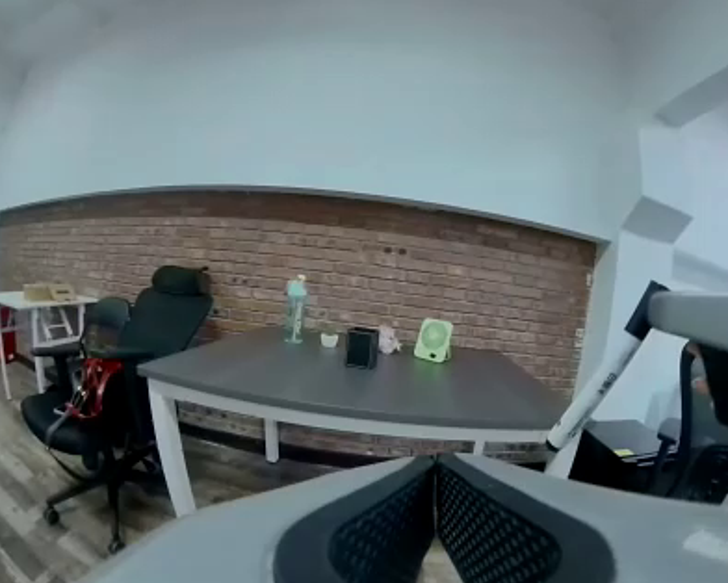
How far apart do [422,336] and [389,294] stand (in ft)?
1.19

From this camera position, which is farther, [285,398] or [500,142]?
[500,142]

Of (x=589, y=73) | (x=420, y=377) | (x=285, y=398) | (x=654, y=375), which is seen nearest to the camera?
(x=285, y=398)

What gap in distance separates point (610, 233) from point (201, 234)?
2242 mm

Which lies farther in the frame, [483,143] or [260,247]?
[260,247]

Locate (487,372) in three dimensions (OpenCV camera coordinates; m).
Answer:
(0.444, 0.298, 0.927)

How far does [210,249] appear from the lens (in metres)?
1.57

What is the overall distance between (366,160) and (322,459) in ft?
5.31

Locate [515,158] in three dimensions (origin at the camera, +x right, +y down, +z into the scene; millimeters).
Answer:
(704, -679, 1182)

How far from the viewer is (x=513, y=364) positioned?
3.434ft

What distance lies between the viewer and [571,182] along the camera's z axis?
1.14m

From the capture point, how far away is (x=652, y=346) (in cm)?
98.4

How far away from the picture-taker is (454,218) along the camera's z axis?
1.36 metres

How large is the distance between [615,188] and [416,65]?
1245 millimetres

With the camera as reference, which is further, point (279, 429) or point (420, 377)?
point (279, 429)

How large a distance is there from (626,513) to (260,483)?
5.435 ft

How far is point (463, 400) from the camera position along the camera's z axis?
0.67 meters

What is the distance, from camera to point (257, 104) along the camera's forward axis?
1.39 meters

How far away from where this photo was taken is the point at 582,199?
1126mm

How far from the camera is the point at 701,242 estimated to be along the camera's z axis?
3.141 feet

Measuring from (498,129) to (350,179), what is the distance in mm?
773

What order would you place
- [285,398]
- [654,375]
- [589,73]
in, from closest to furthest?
[285,398] → [654,375] → [589,73]

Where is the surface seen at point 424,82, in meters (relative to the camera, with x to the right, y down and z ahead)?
(0.246, -1.074, 1.251)
